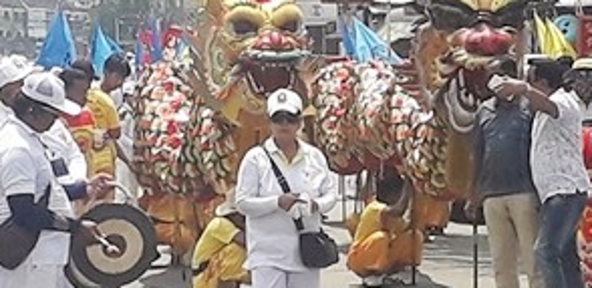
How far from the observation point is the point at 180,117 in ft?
54.1

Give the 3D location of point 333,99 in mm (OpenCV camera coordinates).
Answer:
(345, -410, 17414)

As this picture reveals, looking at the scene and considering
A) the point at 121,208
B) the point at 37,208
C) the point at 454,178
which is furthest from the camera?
the point at 454,178

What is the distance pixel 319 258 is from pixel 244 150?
16.0ft

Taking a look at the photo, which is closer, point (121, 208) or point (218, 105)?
point (121, 208)

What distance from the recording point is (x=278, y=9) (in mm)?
15448

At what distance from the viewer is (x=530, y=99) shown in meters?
12.3

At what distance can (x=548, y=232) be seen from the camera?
41.0 ft

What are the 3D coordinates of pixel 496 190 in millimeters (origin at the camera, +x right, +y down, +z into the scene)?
(1369, 317, 12830)

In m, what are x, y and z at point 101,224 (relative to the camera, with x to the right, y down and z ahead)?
(-1.21, 0.50, 11.78)

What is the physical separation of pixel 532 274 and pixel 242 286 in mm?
2879

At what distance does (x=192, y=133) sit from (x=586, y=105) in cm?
331

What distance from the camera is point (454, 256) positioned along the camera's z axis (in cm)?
1868

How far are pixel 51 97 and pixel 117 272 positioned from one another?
8.64 feet

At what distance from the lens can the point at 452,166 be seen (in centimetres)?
1456

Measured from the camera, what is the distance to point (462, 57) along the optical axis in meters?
13.9

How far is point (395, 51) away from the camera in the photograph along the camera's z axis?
76.3ft

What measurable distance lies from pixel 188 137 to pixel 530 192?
3.94 m

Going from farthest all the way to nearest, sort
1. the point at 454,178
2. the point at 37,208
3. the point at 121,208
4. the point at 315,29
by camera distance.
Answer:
the point at 315,29 → the point at 454,178 → the point at 121,208 → the point at 37,208

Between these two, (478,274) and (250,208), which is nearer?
(250,208)

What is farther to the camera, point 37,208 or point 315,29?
point 315,29

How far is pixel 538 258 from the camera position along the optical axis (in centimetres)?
1256

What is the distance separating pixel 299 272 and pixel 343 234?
35.0 ft
